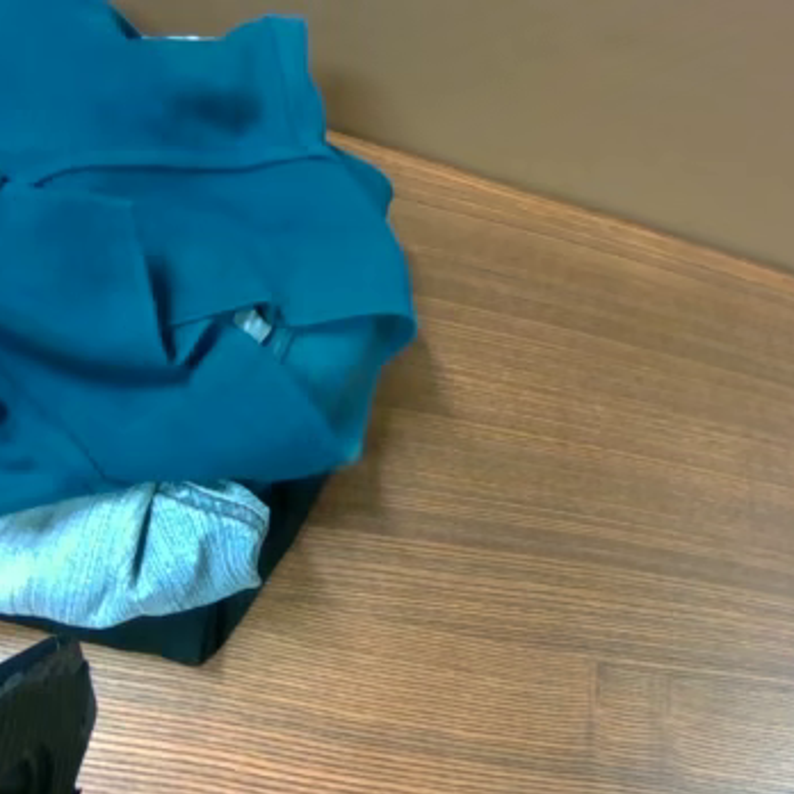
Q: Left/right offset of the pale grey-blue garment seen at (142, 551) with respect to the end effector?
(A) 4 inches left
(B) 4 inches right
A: A
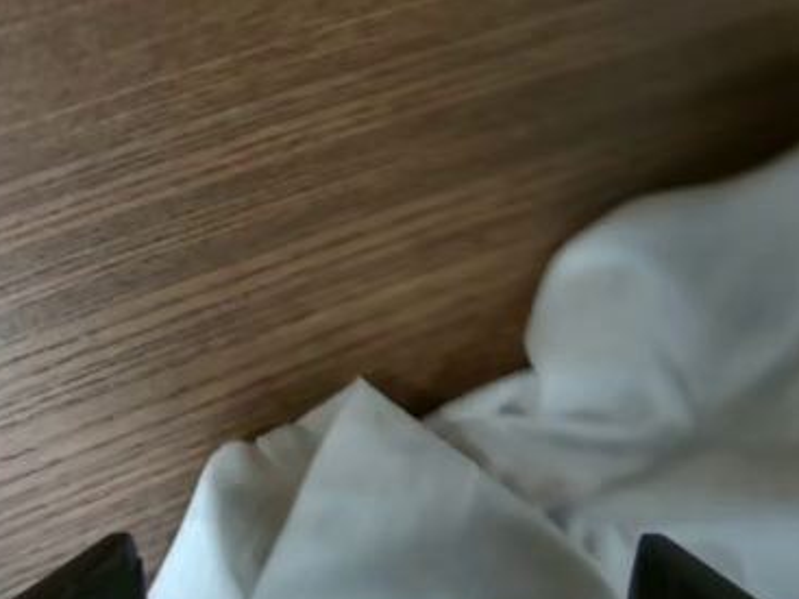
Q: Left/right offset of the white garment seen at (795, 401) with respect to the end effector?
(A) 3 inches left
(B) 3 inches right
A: B
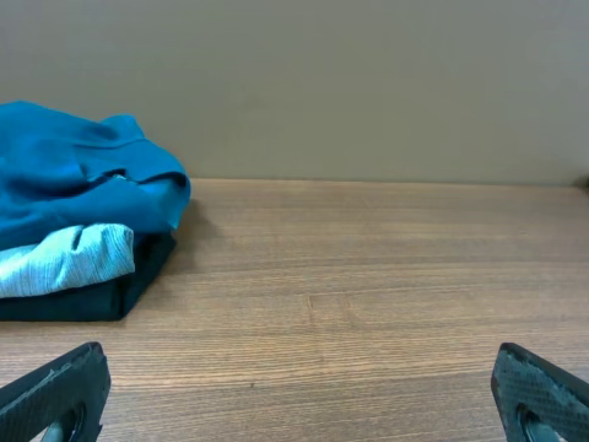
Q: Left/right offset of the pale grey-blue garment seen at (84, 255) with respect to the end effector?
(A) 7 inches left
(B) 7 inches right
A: A
